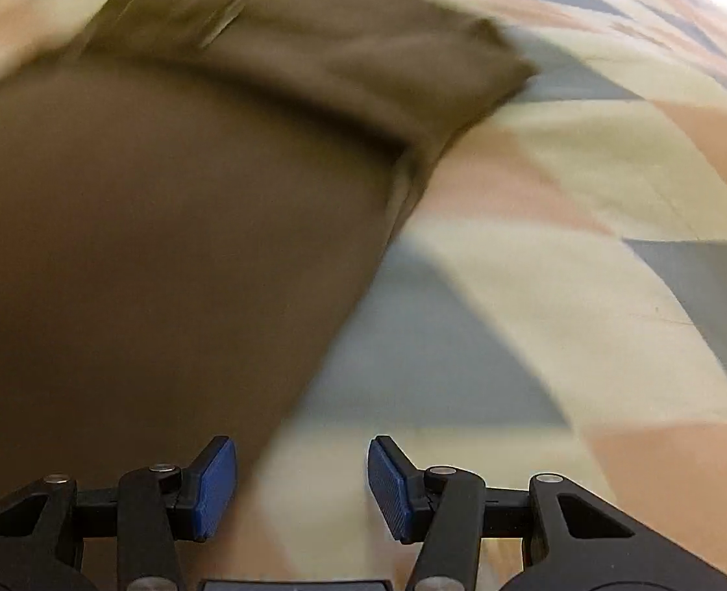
The bedspread at column 594, row 288 sits 0.24 m from the camera.
Looking through the camera, the point at column 392, row 247 is about 0.24 m away.
Seen from the camera, the point at column 590, row 481 lies at a depth of 0.18 m.
The z-distance from the camera to the point at column 436, row 160 is 0.28 m.
The Euclidean distance from the bedspread at column 594, row 288 to the point at column 392, row 247 measures 0.11 m.
The point at column 153, row 475 lies at roughly 0.09 m from the camera.
